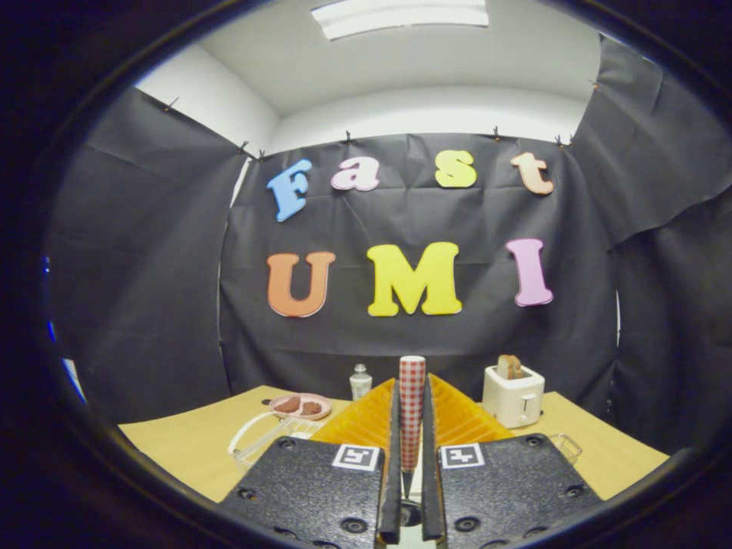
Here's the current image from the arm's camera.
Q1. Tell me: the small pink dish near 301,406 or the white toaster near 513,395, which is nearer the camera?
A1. It looks like the white toaster is nearer.

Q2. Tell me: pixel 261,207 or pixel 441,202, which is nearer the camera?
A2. It looks like pixel 441,202 is nearer.

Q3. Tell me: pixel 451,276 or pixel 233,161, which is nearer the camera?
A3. It looks like pixel 451,276 is nearer.

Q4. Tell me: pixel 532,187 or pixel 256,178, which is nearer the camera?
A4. It looks like pixel 532,187 is nearer.

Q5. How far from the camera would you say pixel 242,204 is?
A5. Around 110.0 centimeters.

